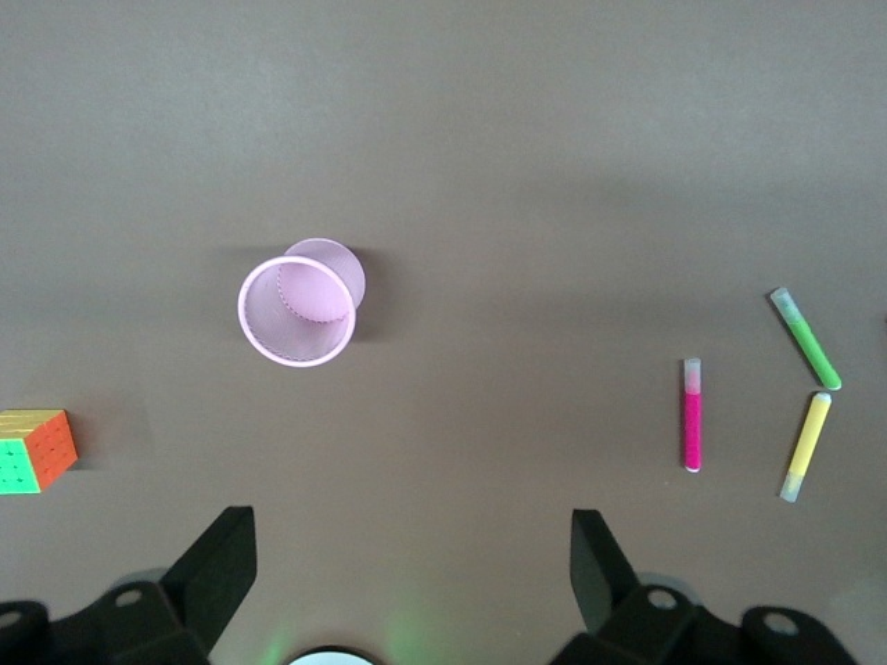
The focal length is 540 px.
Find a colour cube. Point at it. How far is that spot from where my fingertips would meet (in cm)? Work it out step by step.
Where the fingertips would meet: at (413, 541), depth ≈ 16.4 cm
Colour cube: at (35, 452), depth ≈ 50.6 cm
Forward = object depth - fingertip depth = 50.6 - 16.4 = 34.2 cm
Right of the fingertips ≈ -38.1 cm
Down from the fingertips ≈ 4.6 cm
Total distance = √(forward² + right² + down²) = √(34.2² + (-38.1)² + 4.6²) = 51.4 cm
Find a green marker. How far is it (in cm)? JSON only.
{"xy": [807, 340], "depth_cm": 53.2}
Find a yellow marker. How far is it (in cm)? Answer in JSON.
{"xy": [807, 446], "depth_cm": 57.7}
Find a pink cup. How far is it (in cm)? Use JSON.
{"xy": [300, 308], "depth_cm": 50.8}
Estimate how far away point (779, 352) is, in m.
0.55
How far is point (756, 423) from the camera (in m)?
0.57
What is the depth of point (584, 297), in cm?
51.9
